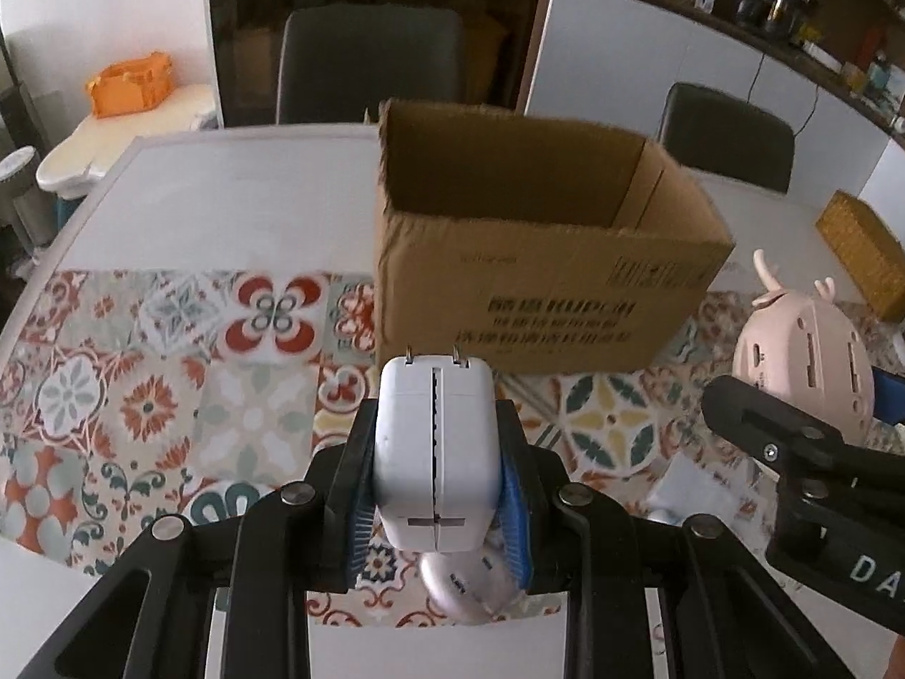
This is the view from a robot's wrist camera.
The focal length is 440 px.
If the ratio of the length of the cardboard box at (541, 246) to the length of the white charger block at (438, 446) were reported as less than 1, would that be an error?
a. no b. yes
b
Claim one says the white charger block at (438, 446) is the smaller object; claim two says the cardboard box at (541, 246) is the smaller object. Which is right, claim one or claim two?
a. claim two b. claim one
b
